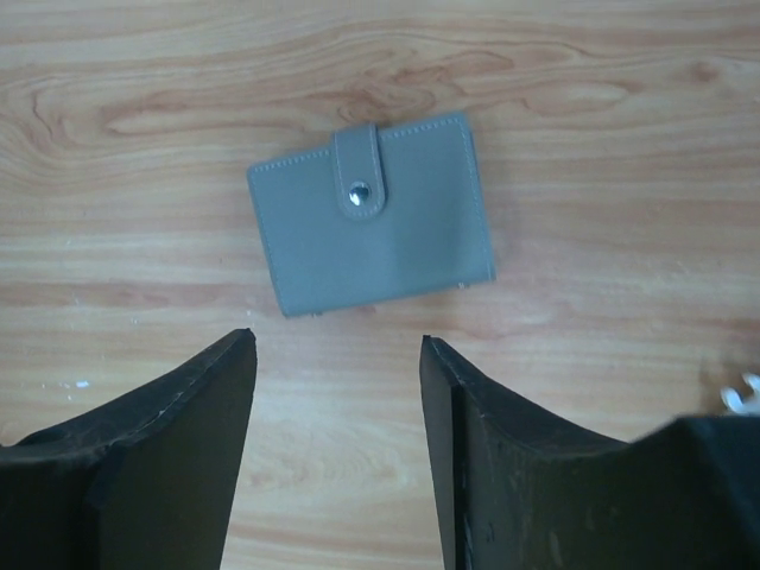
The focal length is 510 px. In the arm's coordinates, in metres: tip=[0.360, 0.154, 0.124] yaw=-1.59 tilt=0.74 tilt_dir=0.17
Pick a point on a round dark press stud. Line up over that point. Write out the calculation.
Round dark press stud: pixel (359, 192)
Where the gripper would land: (378, 291)
Gap right in the image ≈ -0.008 m
Gap up in the image ≈ 0.046 m
Image right, in the arm's axes = (cos(yaw), sin(yaw)) = (cos(-1.59), sin(-1.59)) = (-0.019, -1.000)
Image up, in the arm's axes = (-sin(yaw), cos(yaw)) = (1.000, -0.019)
Move = gap right × image right + gap up × image up = -0.008 × (-0.019, -1.000) + 0.046 × (1.000, -0.019) = (0.046, 0.007) m
New position = tip + move = (0.360, 0.154) + (0.046, 0.007) = (0.406, 0.161) m
Length of the move = √(0.046² + 0.007²) = 0.047 m
Lined up before moving (within 0.02 m)? 0.047 ≥ 0.02, so no
